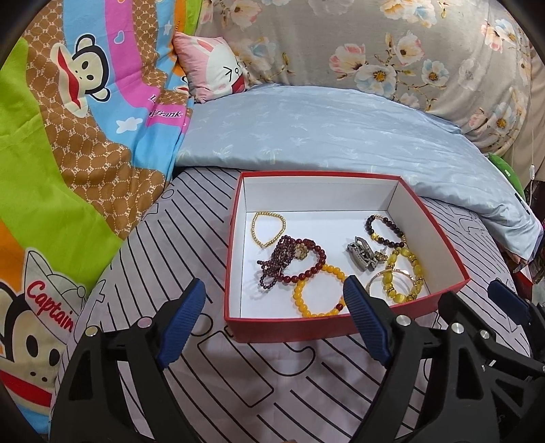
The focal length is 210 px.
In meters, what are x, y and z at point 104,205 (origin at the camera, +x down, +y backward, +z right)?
(-0.027, -0.267, -0.283)

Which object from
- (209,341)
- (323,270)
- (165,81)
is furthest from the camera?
(165,81)

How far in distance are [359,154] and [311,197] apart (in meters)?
0.181

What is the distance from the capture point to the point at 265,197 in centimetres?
27.8

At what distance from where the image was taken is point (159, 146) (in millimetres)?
358

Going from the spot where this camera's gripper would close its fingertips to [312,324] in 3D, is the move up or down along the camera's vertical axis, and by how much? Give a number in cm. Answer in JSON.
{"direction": "down", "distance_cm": 3.6}

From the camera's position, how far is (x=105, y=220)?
0.262m

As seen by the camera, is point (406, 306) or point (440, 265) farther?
point (440, 265)

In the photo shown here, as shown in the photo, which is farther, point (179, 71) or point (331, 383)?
point (179, 71)

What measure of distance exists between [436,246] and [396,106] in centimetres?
94.7

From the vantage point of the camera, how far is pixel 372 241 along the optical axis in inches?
10.09

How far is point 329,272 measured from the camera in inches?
8.67

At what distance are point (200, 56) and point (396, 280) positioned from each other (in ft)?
3.025

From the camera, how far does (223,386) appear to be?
0.134 m

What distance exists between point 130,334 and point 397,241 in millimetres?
302

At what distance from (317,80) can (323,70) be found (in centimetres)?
6.4

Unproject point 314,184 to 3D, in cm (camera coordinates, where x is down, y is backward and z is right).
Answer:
(-4.8, -26.7, 5.4)

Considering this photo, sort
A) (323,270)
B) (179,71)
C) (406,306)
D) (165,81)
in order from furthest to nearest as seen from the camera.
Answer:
(179,71) > (165,81) > (323,270) > (406,306)

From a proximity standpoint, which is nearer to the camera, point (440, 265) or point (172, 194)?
point (440, 265)

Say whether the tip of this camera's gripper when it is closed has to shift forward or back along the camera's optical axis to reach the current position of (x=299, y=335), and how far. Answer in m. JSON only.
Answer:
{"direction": "forward", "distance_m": 0.021}

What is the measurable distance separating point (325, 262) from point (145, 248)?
0.228 metres

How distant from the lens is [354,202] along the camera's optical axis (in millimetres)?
289

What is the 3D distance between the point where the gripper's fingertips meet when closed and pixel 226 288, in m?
0.035

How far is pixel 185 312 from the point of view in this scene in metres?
0.080

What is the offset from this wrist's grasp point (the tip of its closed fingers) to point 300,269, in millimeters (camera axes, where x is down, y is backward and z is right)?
(17, -95, 31)

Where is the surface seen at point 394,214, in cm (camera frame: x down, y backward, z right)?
(-1.1, -28.1, 18.6)

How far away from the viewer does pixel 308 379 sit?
0.140 metres
